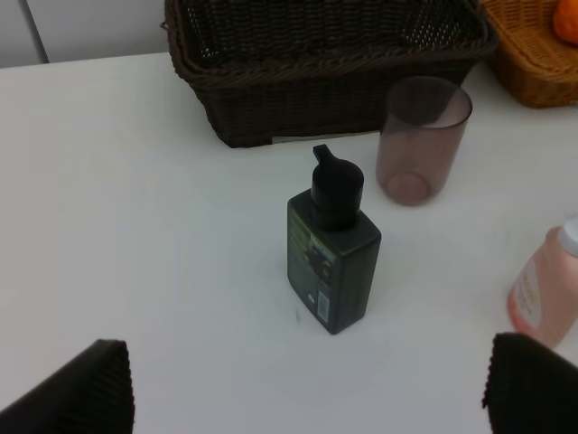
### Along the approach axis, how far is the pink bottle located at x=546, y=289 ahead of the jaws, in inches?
Looks like 8.6 inches.

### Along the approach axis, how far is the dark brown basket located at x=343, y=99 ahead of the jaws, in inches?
Looks like 16.1 inches.

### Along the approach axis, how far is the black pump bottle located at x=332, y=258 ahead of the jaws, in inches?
Looks like 7.9 inches.

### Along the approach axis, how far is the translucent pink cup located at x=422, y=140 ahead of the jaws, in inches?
Looks like 12.5 inches.

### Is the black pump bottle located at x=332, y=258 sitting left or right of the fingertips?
Should be right.

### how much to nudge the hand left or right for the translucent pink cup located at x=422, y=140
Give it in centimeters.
Around 9.8 centimeters right.

